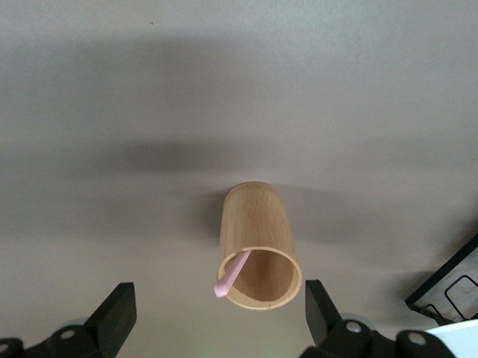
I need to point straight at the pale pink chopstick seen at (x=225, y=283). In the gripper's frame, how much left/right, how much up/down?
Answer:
Left by 0.2 cm, down by 4.4 cm.
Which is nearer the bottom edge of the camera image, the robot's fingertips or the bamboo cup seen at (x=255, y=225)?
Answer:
The robot's fingertips.
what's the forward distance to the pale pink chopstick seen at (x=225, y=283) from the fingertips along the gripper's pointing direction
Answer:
Approximately 9.1 cm.
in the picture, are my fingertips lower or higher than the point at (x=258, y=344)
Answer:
Higher.
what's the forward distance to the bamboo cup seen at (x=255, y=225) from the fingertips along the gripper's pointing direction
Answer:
Approximately 11.8 cm.
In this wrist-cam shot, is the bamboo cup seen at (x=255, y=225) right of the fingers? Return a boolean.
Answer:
True
